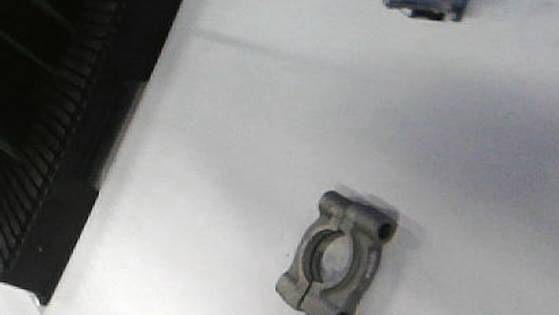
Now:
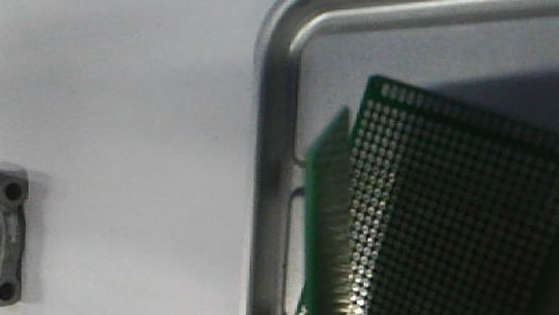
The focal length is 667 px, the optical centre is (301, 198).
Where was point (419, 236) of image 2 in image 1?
out of view
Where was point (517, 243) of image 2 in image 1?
out of view
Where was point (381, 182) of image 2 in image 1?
out of view
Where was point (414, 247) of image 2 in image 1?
out of view
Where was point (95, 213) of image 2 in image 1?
[473, 288]
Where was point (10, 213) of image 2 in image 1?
[373, 250]
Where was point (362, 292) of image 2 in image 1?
out of view
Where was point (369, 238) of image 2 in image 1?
out of view
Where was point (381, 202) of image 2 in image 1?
out of view
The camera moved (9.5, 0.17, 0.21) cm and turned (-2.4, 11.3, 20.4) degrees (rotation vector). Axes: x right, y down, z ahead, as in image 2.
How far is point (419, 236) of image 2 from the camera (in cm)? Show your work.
Match in image 1: out of view, so can't triangulate
Estimated depth ~ 16.1 cm
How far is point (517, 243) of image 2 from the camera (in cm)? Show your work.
Match in image 1: out of view, so can't triangulate
Estimated depth ~ 14.6 cm
